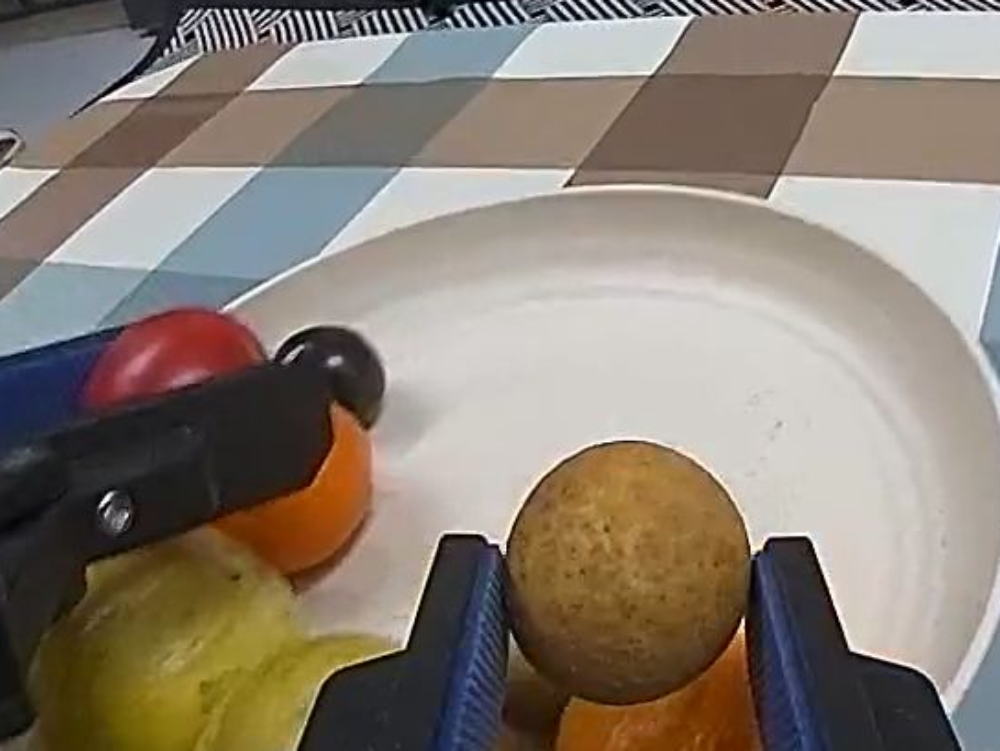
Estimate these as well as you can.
Prompt: I need the width of the small brown round fruit located at 624,544.
Response: 2.5 cm

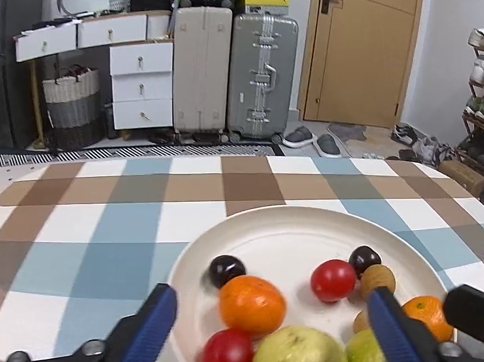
Prompt: I need the width of the red tomato located at 334,279.
Response: 3.2 cm

